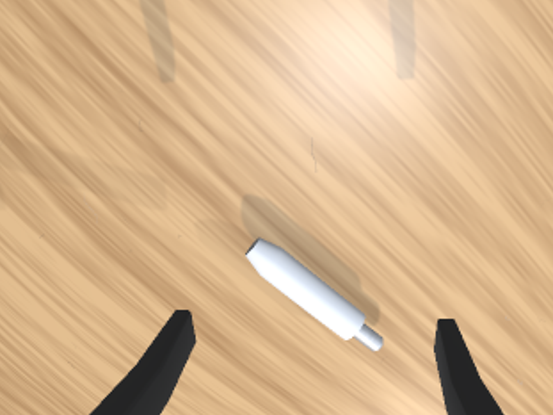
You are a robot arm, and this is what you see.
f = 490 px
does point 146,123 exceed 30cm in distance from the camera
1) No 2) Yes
1)
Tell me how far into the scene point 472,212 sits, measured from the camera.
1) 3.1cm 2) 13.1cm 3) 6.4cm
2)
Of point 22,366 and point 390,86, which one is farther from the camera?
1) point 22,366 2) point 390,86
1)
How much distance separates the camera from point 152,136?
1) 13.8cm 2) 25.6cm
1)
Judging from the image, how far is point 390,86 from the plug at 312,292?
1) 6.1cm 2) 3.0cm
1)
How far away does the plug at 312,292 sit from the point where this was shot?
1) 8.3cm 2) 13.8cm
2)
